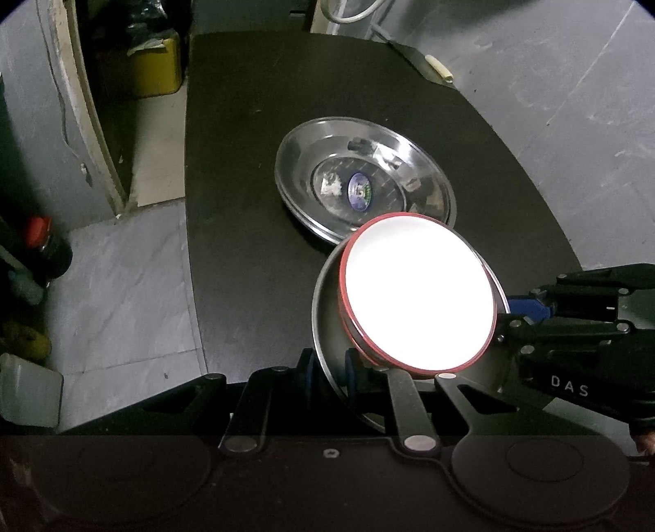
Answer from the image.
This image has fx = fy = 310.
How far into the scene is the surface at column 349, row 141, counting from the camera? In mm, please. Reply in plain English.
Relative to the camera, the surface at column 349, row 141 sits at a depth of 280mm.
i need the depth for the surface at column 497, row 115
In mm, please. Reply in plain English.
The surface at column 497, row 115 sits 425mm from the camera.
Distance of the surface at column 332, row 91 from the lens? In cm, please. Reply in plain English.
The depth of the surface at column 332, row 91 is 35.9cm.
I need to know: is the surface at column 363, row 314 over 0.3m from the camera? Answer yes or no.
no
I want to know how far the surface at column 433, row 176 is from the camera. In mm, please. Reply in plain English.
The estimated depth of the surface at column 433, row 176 from the camera is 276mm.
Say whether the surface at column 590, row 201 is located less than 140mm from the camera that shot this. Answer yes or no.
no
